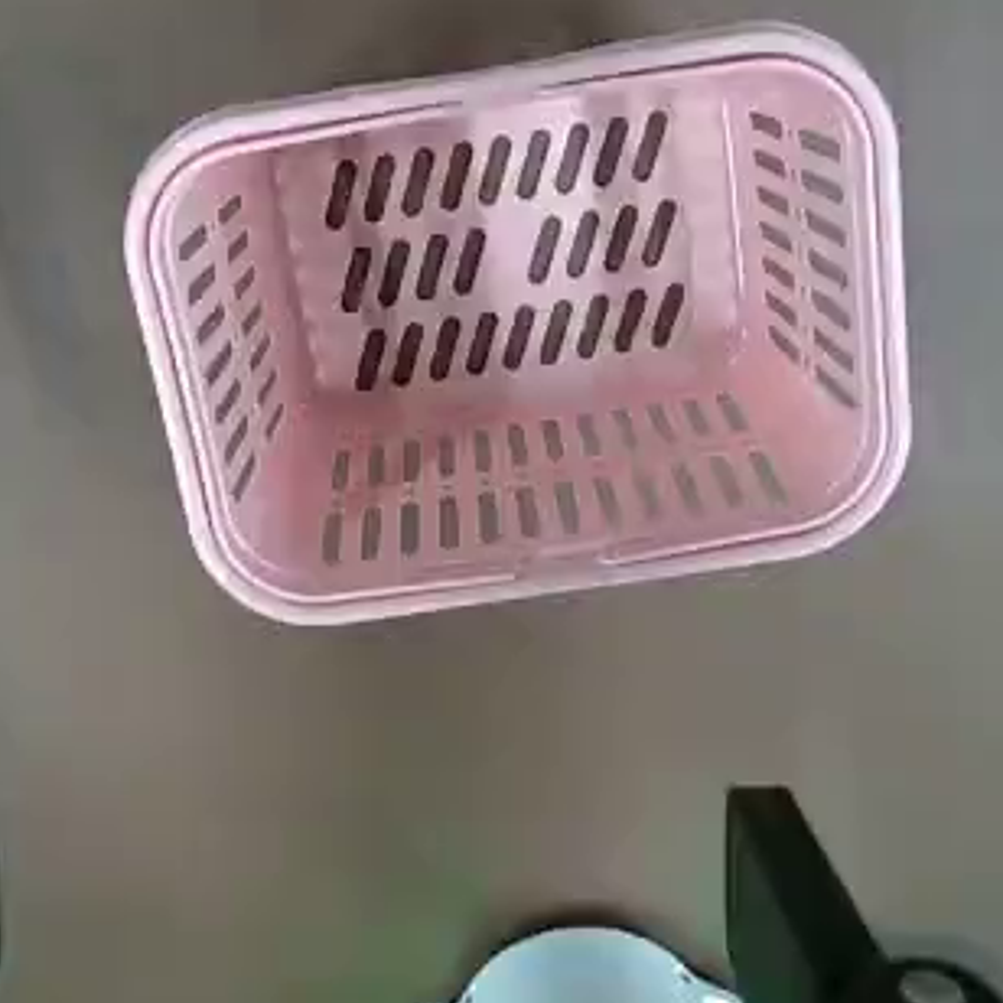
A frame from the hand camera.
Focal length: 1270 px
how long is the thing, the pink basket
Answer:
10.7 inches
In this image, is the pink basket narrower than 3 inches? Return a boolean.
Answer:
False
